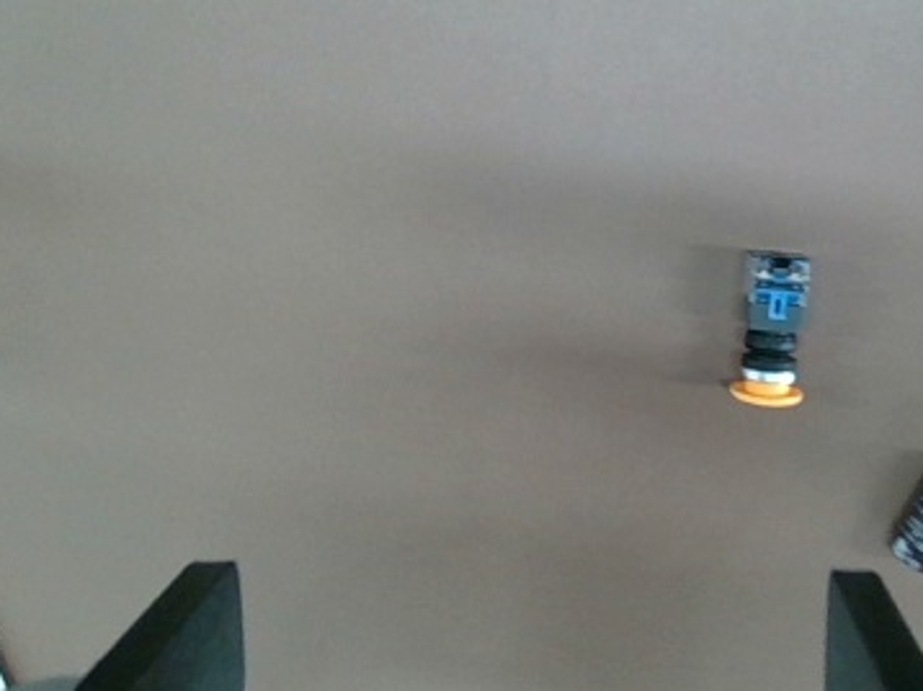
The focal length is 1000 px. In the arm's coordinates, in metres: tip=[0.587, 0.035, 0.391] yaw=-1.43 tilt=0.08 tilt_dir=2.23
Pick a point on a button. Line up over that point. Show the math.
Button: at (774, 326)
Spot straight below the gripper: (631, 229)
Gap right in the image ≈ 0.075 m
Gap up in the image ≈ -0.047 m
Image right, in the arm's axes = (cos(yaw), sin(yaw)) = (cos(-1.43), sin(-1.43)) = (0.140, -0.990)
Image up, in the arm's axes = (-sin(yaw), cos(yaw)) = (0.990, 0.140)
Move = gap right × image right + gap up × image up = 0.075 × (0.140, -0.990) + (-0.047) × (0.990, 0.140) = (-0.036, -0.081) m
Goal = tip + move = (0.587, 0.035) + (-0.036, -0.081) = (0.551, -0.046) m
Length of the move = √((-0.036)² + (-0.081)²) = 0.089 m
Lined up already (within 0.02 m)? 0.089 ≥ 0.02, so no
